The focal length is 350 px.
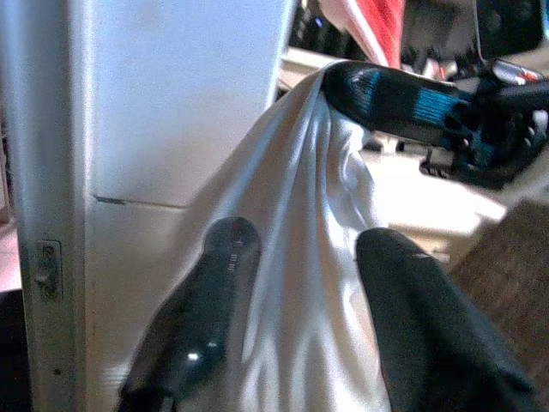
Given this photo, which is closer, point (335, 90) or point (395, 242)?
point (395, 242)

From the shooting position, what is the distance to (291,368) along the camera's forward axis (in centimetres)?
12.7

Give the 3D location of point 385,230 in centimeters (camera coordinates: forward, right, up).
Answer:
(9.6, 2.9, -0.7)

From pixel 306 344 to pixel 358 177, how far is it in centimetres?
6.8

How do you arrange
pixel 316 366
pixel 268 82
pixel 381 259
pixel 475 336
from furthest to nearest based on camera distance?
pixel 268 82 → pixel 316 366 → pixel 381 259 → pixel 475 336

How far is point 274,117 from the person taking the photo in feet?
0.50

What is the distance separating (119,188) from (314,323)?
0.679 feet

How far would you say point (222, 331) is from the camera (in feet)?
0.20

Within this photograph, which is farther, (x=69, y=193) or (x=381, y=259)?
(x=69, y=193)

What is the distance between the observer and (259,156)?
5.81 inches

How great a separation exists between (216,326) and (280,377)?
0.08 meters

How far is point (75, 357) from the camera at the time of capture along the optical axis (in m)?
0.35

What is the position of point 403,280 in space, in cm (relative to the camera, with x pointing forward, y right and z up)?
(7.4, 2.7, -1.6)

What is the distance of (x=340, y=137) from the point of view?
0.14 m

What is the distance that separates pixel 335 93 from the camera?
0.14 metres

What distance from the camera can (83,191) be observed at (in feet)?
0.89

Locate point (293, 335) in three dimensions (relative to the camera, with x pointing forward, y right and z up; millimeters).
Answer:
(130, 6, -48)

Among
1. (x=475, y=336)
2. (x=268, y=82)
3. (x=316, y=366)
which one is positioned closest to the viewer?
(x=475, y=336)

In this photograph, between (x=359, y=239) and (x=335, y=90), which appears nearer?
(x=359, y=239)

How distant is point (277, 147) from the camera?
0.478 feet

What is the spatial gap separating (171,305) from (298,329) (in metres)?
0.08

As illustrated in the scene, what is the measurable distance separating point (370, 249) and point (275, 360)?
6.2 cm
